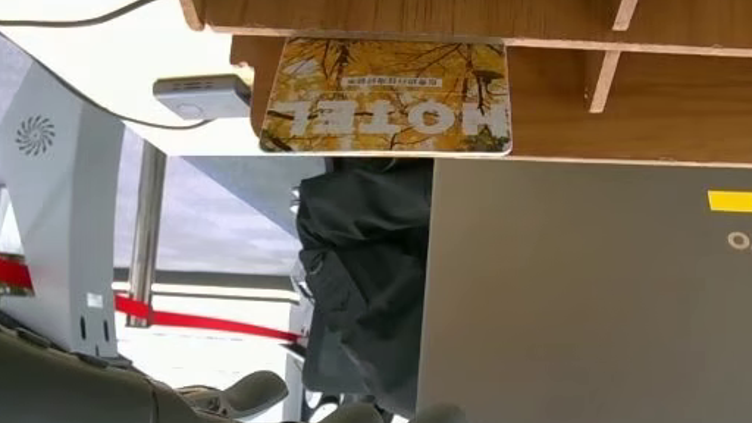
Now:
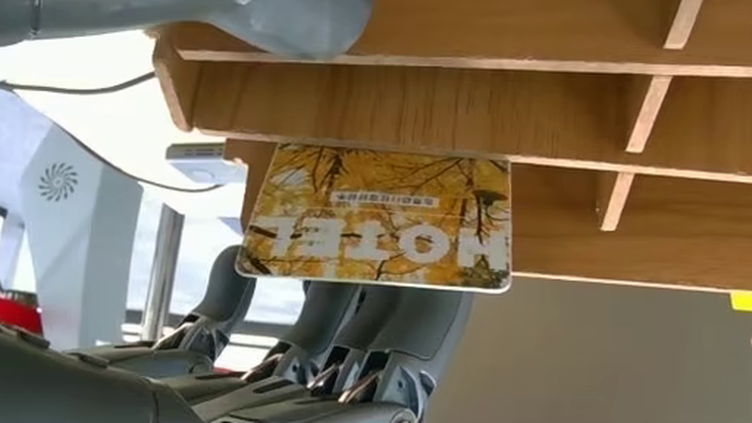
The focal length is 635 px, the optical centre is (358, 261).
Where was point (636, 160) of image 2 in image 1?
[622, 38]
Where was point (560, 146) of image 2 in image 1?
[551, 28]
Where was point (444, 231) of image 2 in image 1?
[448, 106]
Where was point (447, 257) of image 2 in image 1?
[453, 128]
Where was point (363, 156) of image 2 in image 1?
[368, 45]
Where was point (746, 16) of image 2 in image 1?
out of view
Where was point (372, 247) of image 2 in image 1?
[384, 123]
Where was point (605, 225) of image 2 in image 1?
[594, 107]
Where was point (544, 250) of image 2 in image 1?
[537, 134]
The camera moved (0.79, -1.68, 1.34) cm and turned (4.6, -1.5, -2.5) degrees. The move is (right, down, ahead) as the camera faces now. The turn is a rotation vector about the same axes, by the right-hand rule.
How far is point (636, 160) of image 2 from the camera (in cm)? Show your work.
In image 1: (622, 38)
Lens distortion: small
With the camera's turn undone = (622, 38) rotated by (-4.6, 1.5, 2.5) degrees = (643, 103)
Shift in y = 103 - 160 = -57 px
Pixels from centre = 103 - 261 = -158 px
Depth = (focal length * move down - pixels from centre * move ahead) / shift = (635 * (-1.68) - (-158) * 1.34) / (-57) = (-1066.8 - (-211.72)) / (-57) = -855.08 / (-57) = 15.0 cm
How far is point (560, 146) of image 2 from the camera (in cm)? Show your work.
In image 1: (551, 28)
Lens distortion: small
With the camera's turn undone = (551, 28) rotated by (-4.6, 1.5, 2.5) degrees = (573, 91)
Shift in y = 91 - 146 = -55 px
Pixels from centre = 91 - 261 = -170 px
Depth = (focal length * move down - pixels from centre * move ahead) / shift = (635 * (-1.68) - (-170) * 1.34) / (-55) = (-1066.8 - (-227.8)) / (-55) = -839 / (-55) = 15.3 cm
